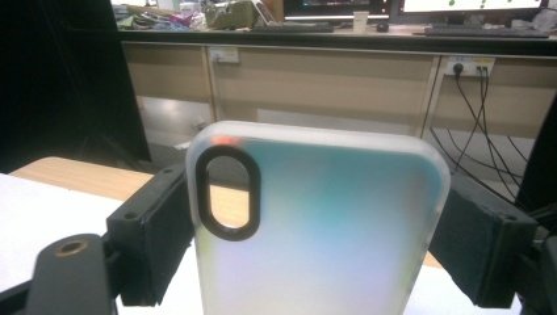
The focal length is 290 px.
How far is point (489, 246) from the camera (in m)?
0.07
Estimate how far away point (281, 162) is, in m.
0.07
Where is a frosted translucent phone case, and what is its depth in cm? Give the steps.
Location: (330, 257)
Endpoints: (192, 218), (438, 218)
Span in pixels = 438 − 192 = 246 px
Real span ≈ 6.9 cm
Depth = focal length × real span / span in pixels = 290 × 6.9 / 246 = 8.1 cm
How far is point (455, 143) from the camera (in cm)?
165.4
